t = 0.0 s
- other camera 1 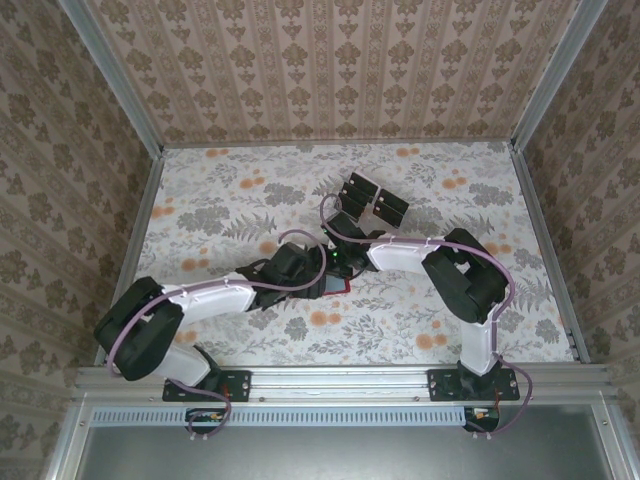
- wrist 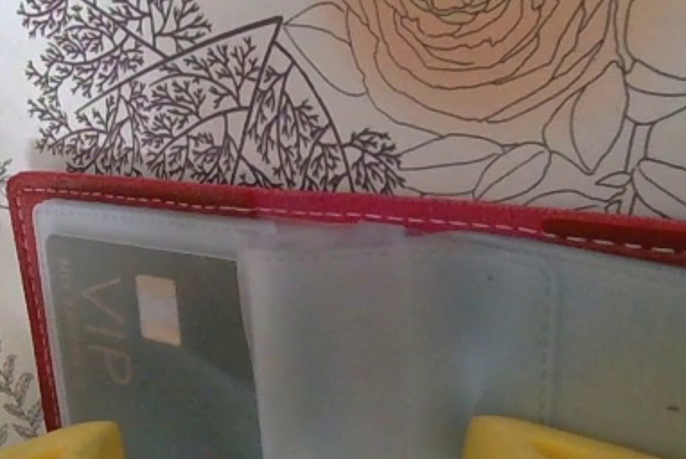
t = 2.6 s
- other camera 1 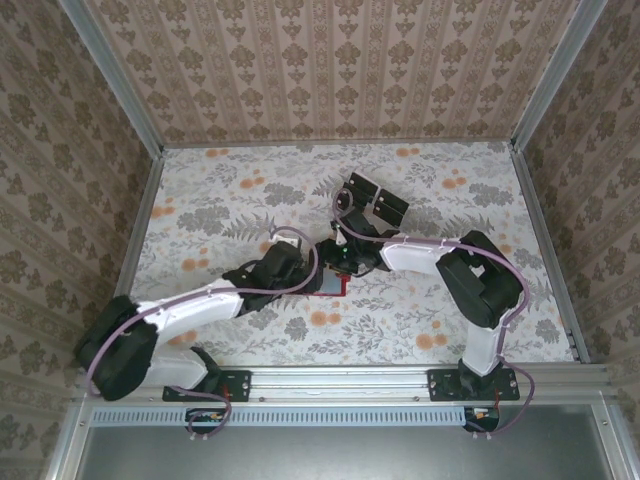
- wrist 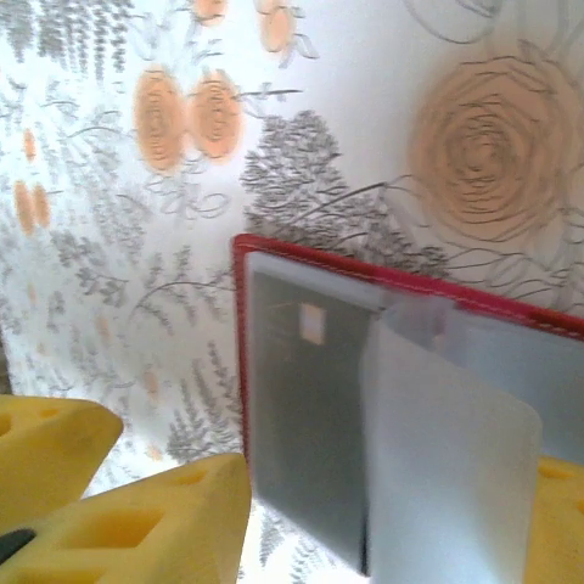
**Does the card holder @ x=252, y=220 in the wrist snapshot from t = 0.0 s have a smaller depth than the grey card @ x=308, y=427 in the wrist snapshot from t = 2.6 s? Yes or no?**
yes

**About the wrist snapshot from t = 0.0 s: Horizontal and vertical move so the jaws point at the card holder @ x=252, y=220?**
left 0.7 centimeters, up 2.2 centimeters

